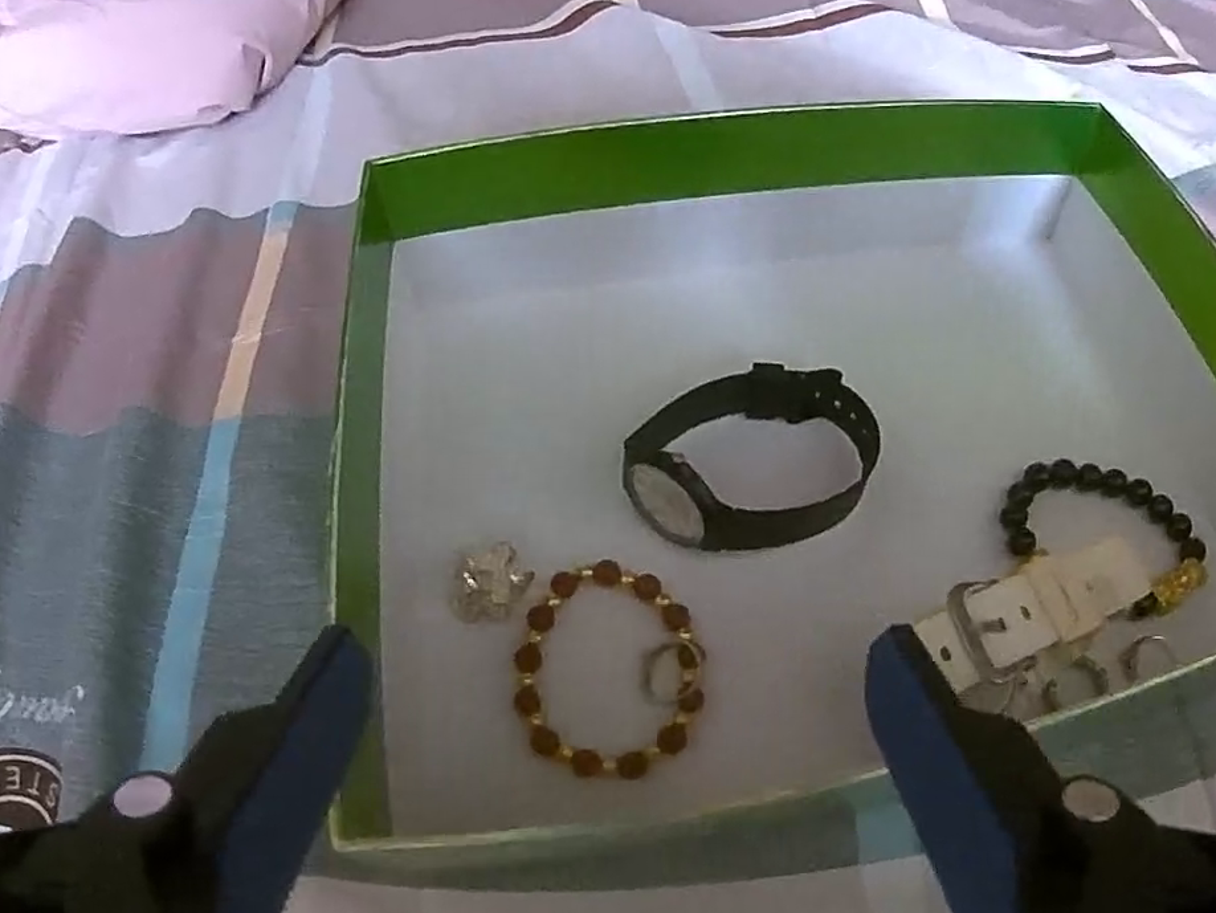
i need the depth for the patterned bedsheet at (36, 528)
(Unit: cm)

Roughly 24.6 centimeters from the viewpoint.

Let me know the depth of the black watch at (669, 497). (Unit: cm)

It's 22.8 centimeters away.

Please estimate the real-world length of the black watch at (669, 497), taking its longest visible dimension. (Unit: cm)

I'd guess 8.0 centimeters.

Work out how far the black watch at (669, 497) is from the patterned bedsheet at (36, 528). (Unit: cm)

I get 23.2 centimeters.

